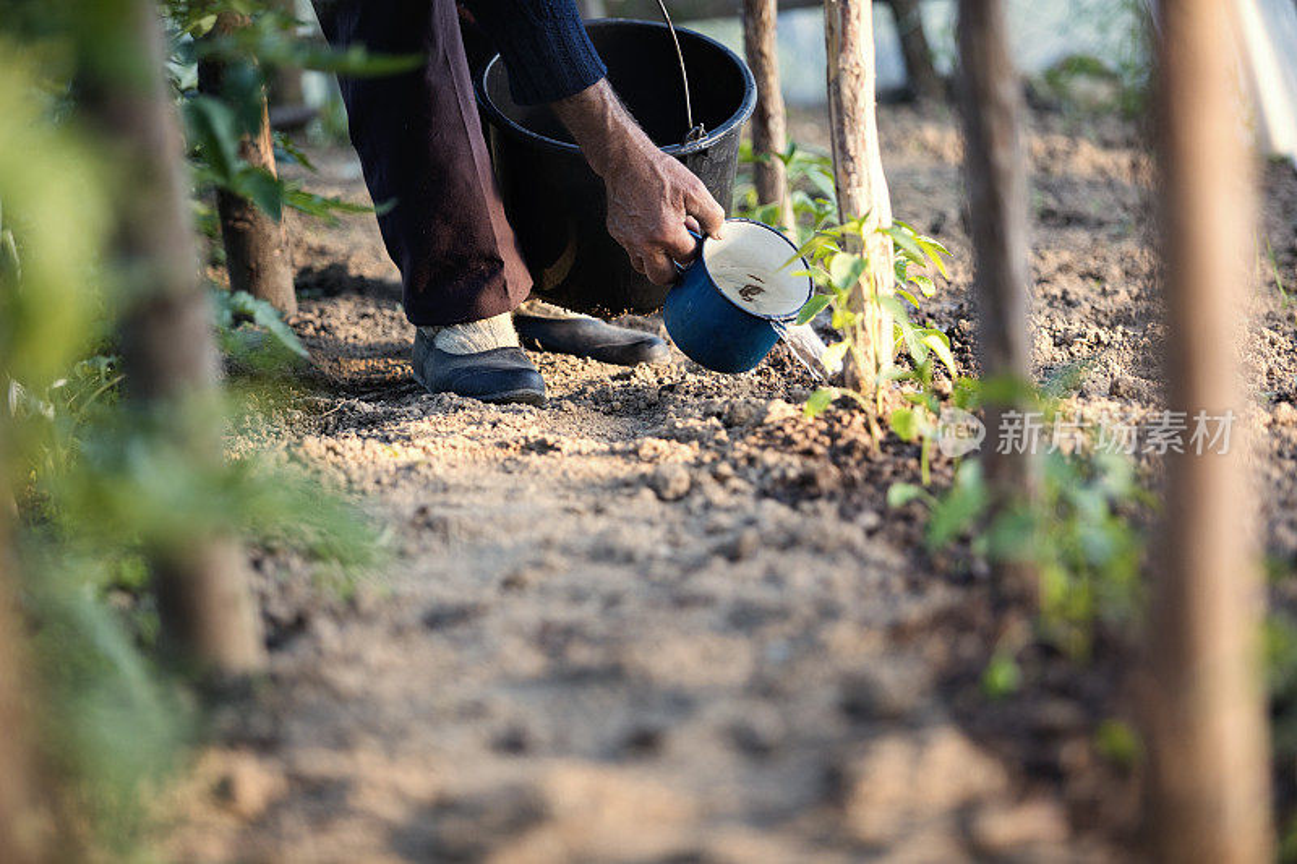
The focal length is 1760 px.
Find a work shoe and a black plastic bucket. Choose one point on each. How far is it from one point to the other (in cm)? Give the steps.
Work shoe: pixel (586, 336), depth ~ 179.7 cm
Black plastic bucket: pixel (571, 185), depth ~ 166.8 cm
Offset in the image plane ~ 13.6 cm
Depth offset = 179.7 - 166.8 = 12.9 cm
Total distance = sqrt(offset in the image plane**2 + depth offset**2) = sqrt(13.6**2 + 12.9**2) = 18.7 cm
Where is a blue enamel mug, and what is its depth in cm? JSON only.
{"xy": [736, 297], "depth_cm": 157.2}
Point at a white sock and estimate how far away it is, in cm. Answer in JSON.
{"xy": [475, 336], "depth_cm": 165.2}
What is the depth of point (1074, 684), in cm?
112.7
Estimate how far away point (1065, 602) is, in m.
1.15
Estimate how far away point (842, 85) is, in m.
1.44
